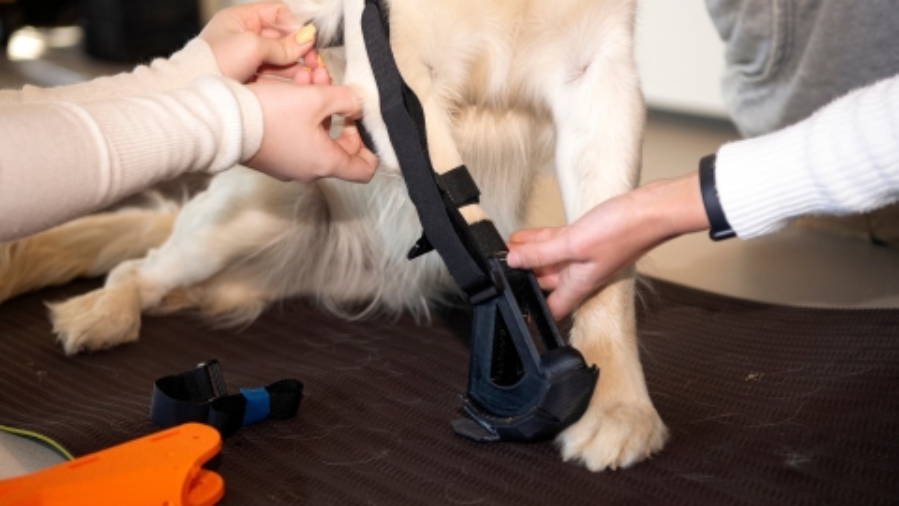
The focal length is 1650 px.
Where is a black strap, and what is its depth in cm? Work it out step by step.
Position in the image: (218, 401)
Edge pixels: (152, 400), (298, 401)
Apparent span = sqrt((298 - 152)^2 + (401 - 400)^2) = 146 px
Actual span: about 9.5 cm
Depth = focal length * actual span / apparent span = 1650 * 9.5 / 146 = 107.4 cm
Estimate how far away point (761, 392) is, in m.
1.124
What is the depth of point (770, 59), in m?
1.544
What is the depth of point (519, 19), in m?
1.162
